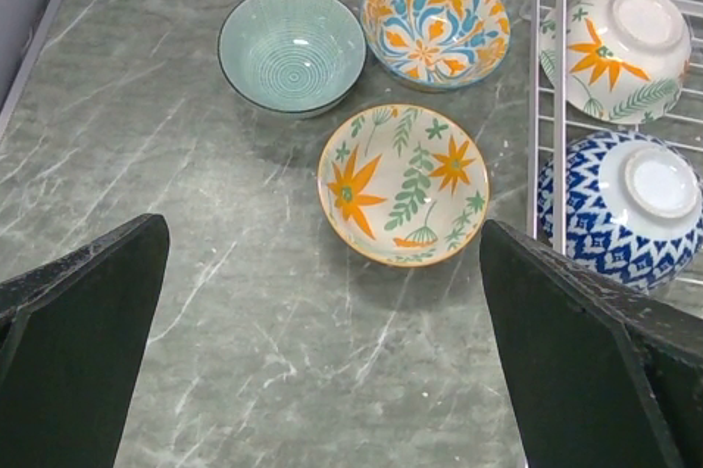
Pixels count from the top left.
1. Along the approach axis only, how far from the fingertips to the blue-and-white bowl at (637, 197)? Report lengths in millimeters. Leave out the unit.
133
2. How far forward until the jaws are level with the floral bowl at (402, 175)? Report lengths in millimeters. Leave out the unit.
198
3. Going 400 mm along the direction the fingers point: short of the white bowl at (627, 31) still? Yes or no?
no
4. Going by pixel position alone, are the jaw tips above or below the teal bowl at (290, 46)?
below
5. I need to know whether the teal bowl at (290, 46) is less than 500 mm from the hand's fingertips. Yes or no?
yes
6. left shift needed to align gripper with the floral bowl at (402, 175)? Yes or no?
no
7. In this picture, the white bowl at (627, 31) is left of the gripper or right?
right
